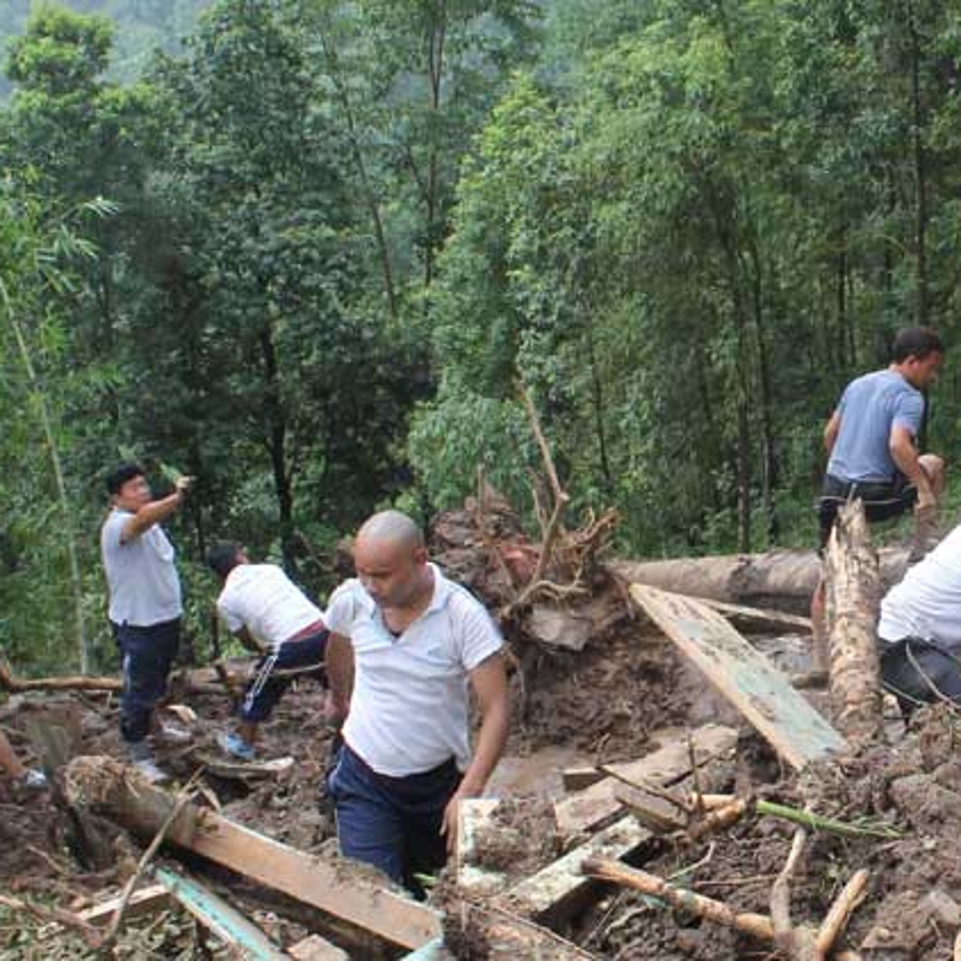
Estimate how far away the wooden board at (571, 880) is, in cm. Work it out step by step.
Edge pixels: (521, 914), (651, 831)
Real size ≈ 41.1 cm
Size in pixels = sqrt((651 - 521)^2 + (914 - 831)^2) = 154 px
Focal length ≈ 1260 px
Depth = focal length * real size / size in pixels = 1260 * 41.1 / 154 = 336.3 cm
